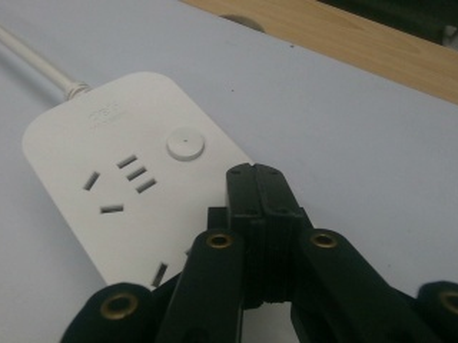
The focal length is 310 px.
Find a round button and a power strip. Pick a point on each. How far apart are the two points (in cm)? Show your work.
Round button: pixel (186, 139), depth: about 12.1 cm
Power strip: pixel (132, 156), depth: about 11.7 cm
Gap in the image plane: about 2.1 cm
Depth gap = 12.1 - 11.7 = 0.4 cm
Total distance = sqrt(gap in the image plane^2 + depth gap^2) = sqrt(2.1^2 + 0.4^2) = 2.1 cm
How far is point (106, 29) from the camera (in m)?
0.196
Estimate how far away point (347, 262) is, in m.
0.063
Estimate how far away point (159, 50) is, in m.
0.192
